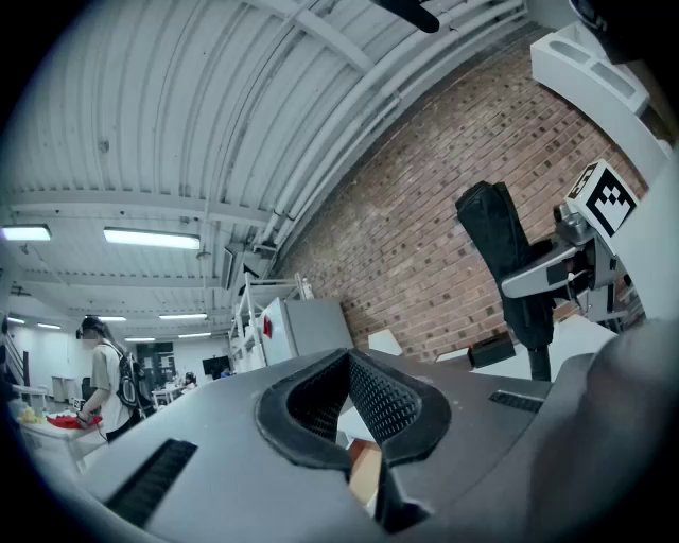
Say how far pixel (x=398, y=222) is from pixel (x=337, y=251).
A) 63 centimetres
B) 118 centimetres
A)
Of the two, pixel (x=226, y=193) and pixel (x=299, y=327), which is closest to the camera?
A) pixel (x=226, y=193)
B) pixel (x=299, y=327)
B)
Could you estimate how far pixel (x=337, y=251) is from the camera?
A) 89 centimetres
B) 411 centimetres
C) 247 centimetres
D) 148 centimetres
D)
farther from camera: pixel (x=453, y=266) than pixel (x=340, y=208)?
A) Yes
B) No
B)
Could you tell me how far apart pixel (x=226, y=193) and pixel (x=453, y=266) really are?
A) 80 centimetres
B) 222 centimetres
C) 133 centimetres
B)
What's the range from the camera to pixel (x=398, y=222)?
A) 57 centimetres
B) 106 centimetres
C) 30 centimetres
B)
